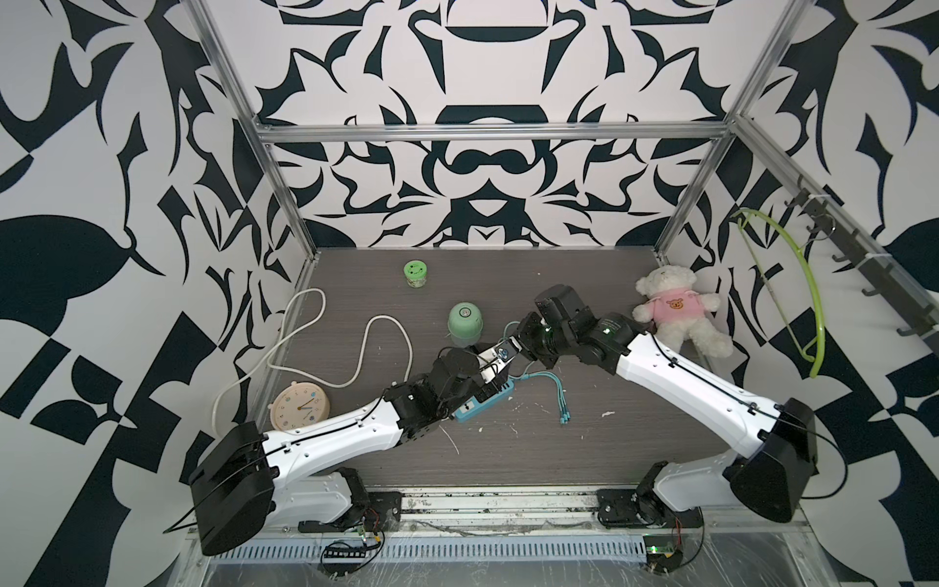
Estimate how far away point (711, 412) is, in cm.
45.1
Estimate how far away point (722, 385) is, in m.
0.46
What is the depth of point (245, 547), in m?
0.45
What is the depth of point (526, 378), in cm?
92.8
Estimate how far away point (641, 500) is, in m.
0.67
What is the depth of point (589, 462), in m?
0.82
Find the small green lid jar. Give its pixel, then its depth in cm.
(414, 270), 109.8 cm
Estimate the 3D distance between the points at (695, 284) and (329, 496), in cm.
103.0
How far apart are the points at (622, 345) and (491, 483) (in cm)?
46.0
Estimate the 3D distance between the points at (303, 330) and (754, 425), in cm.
98.8
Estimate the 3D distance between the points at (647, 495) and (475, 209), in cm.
84.2
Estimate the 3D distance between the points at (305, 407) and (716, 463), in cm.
80.9
